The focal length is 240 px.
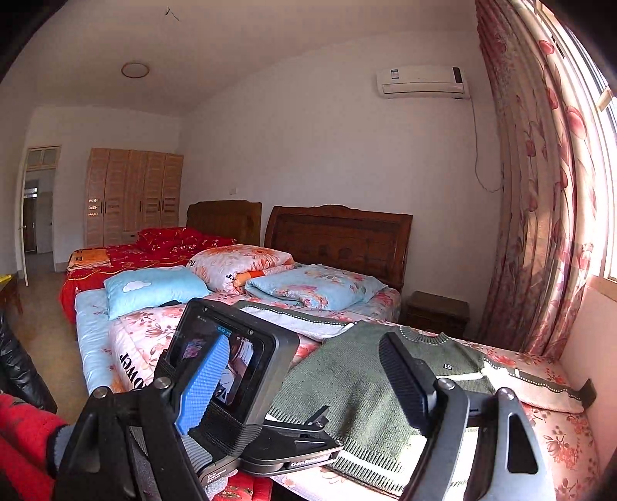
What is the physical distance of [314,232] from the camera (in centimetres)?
225.0

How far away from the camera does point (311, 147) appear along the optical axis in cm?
226.8

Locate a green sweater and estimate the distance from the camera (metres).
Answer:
(359, 382), 0.401 metres

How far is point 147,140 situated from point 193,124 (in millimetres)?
994

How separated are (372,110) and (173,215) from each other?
13.046 ft

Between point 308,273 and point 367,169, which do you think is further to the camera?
point 367,169

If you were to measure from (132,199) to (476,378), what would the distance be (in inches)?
190.32

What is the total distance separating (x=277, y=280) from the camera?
1382 mm

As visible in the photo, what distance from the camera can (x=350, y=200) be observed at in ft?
6.881

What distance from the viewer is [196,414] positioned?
0.237 feet

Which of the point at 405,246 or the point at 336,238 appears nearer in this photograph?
the point at 405,246

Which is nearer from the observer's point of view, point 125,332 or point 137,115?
point 125,332

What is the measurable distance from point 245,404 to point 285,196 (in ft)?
8.470

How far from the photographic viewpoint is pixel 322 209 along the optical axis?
2232 millimetres

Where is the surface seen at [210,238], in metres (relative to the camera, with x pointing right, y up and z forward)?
(-1.127, 0.369, 2.731)

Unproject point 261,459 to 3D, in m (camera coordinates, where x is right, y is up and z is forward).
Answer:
(-0.025, -0.116, 0.109)

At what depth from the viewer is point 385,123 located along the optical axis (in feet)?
5.816

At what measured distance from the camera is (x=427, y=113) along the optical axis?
1528mm

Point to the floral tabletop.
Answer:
(555, 436)
